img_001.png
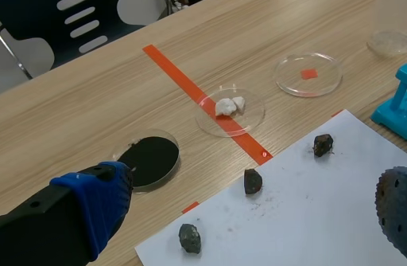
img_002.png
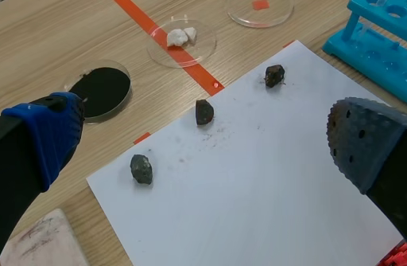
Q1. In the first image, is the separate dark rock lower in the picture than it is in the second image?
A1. yes

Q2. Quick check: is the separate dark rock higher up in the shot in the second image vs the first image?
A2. yes

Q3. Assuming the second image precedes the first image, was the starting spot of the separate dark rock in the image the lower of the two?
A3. no

